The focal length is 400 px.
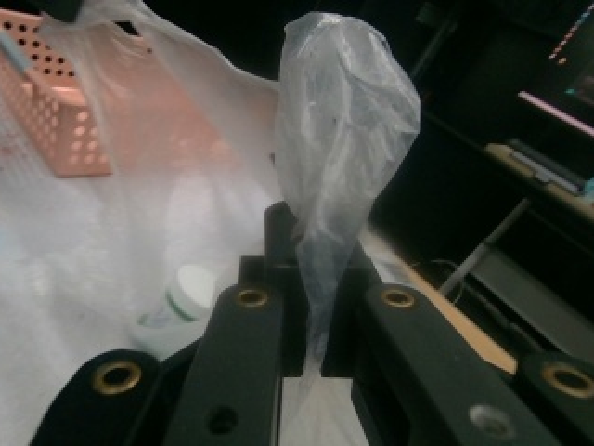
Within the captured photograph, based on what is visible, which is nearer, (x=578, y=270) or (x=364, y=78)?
(x=364, y=78)

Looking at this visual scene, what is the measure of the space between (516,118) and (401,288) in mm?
1815

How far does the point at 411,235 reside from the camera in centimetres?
198.8

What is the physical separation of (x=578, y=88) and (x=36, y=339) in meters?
1.661

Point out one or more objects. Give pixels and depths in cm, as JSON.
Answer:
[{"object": "green label", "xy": [186, 294], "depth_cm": 31.1}, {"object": "pink perforated basket", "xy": [62, 103], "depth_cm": 32.3}]

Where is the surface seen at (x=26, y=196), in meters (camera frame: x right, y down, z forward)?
(-0.234, -0.023, 0.332)

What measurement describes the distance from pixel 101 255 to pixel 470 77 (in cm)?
190.8

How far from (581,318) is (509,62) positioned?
1.019 metres

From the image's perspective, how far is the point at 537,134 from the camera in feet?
5.122

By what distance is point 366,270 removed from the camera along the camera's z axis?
0.082 metres

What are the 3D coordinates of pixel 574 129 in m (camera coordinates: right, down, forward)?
(0.941, -0.319, 1.435)

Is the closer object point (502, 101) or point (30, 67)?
point (30, 67)

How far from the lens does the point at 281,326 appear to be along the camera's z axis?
67 mm

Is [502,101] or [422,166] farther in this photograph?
[422,166]

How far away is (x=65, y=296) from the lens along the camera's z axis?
27.5cm

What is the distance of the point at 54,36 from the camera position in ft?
0.837

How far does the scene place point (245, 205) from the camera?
19.01 inches

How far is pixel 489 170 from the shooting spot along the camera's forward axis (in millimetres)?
1094
